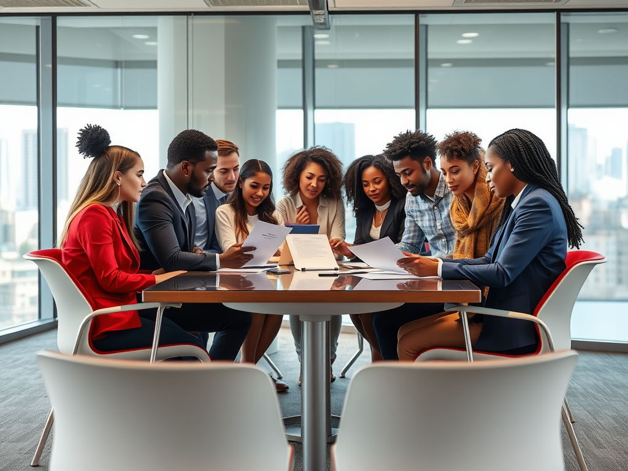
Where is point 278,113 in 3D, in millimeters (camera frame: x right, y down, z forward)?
(-328, -1113, 4941)

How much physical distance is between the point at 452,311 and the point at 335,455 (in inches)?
51.5

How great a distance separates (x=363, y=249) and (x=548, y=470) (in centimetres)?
139

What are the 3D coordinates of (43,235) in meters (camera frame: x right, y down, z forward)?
(-2.66, 0.00, 5.31)

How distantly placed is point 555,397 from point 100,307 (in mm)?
1861

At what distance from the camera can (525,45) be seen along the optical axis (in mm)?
4773

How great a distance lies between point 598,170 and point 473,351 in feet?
10.6

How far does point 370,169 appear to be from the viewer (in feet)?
11.6

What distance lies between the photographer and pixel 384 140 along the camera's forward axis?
4.93 meters

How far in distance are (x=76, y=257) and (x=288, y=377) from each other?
2006 millimetres

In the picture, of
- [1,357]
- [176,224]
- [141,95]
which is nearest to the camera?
[176,224]

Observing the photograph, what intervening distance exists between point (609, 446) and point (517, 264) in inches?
48.6

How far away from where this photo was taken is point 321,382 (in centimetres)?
213

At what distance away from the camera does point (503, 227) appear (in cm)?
240

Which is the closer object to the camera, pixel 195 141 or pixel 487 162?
pixel 487 162

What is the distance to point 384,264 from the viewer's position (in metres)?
2.43

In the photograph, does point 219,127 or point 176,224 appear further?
point 219,127

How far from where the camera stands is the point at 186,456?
1002 mm

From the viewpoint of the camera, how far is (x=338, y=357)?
4.38 metres

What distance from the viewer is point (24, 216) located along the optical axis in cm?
519

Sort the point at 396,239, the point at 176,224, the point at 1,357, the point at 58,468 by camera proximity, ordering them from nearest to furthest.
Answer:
the point at 58,468, the point at 176,224, the point at 396,239, the point at 1,357

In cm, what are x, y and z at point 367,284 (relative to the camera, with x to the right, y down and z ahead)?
(20, 19, 209)
